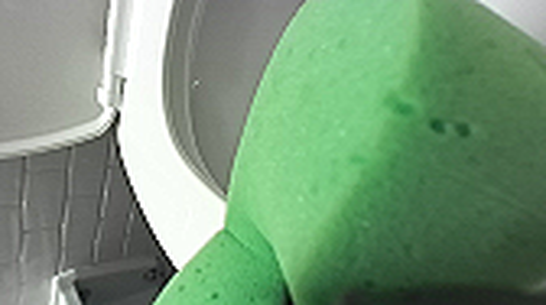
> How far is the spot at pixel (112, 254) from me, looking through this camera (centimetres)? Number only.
85.3
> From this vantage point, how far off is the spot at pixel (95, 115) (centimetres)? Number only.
35.0
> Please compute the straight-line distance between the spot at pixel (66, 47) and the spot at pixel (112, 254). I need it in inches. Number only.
28.4
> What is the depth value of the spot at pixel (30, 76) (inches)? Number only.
12.5
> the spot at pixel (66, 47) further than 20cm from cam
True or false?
true
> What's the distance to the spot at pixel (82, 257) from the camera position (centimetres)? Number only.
79.4
